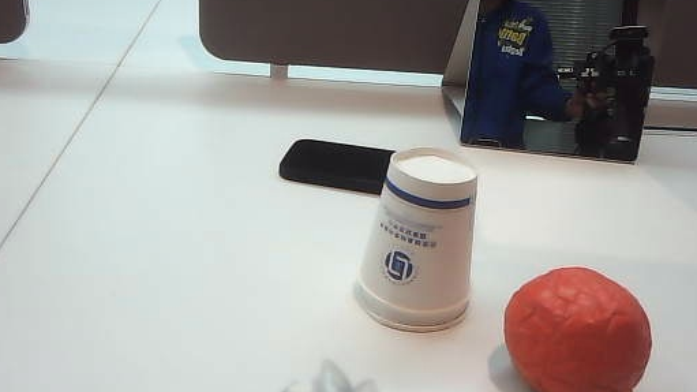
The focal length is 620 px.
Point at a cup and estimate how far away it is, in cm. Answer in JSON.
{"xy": [419, 242], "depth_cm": 36.3}
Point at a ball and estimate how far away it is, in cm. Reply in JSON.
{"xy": [579, 336], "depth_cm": 30.5}
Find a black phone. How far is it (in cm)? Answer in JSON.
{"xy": [334, 165], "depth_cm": 56.5}
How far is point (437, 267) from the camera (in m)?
0.368
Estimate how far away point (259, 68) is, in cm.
84.3
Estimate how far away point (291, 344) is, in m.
0.358
